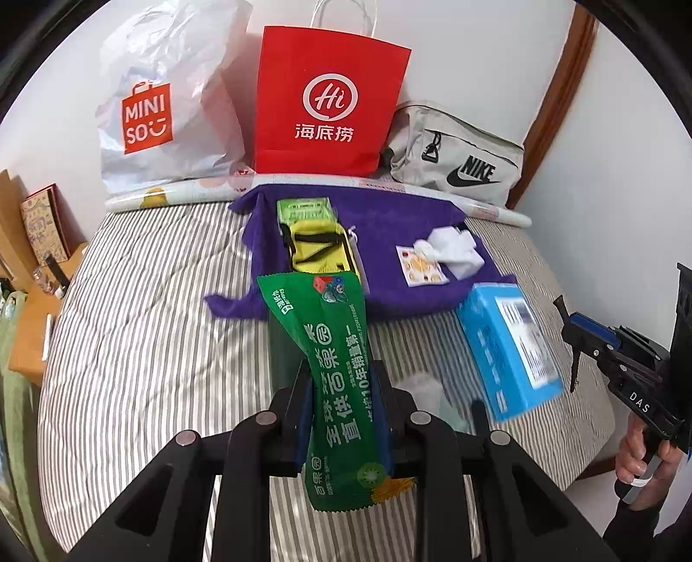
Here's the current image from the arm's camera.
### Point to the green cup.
The camera can't see the green cup from here.

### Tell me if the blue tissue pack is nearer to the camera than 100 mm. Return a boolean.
False

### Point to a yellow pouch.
(x=318, y=249)

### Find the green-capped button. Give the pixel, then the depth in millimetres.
This image doesn't seem to have a green-capped button in it.

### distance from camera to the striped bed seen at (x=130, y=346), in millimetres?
209 mm

